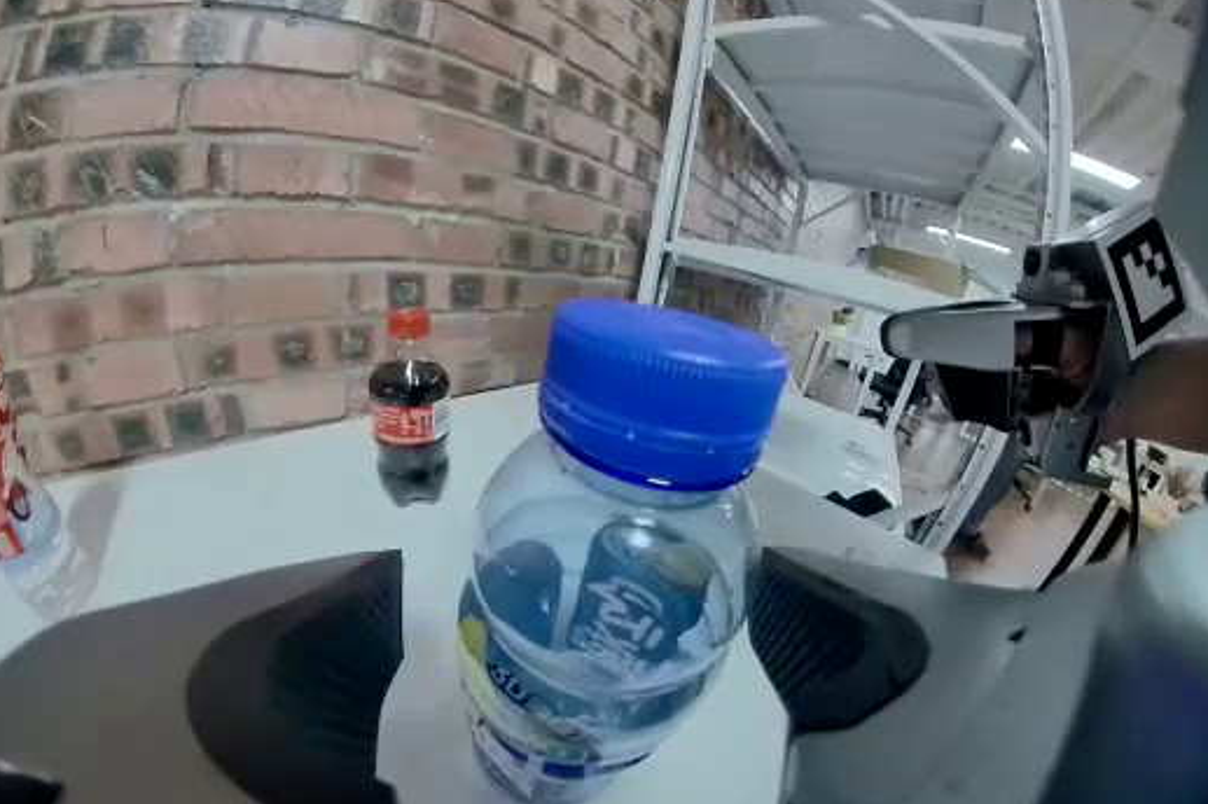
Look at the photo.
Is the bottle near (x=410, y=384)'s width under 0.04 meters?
nope
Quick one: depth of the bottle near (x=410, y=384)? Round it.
Close to 9 inches.
